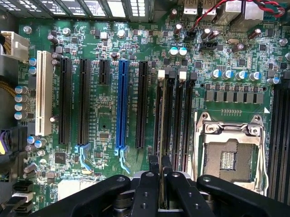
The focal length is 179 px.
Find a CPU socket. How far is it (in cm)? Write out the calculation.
Position in the image: (229, 154)
Opposite edges: (193, 151), (264, 154)
Span in pixels = √((264 − 193)² + (154 − 151)²) = 71 px
Real span ≈ 7.6 cm
Distance from the camera = focal length × real span ÷ span in pixels = 179 × 7.6 ÷ 71 = 19.2 cm
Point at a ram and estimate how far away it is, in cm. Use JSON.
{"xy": [162, 136], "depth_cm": 18.4}
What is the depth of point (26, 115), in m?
0.190
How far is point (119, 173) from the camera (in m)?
0.194
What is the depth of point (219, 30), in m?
0.185
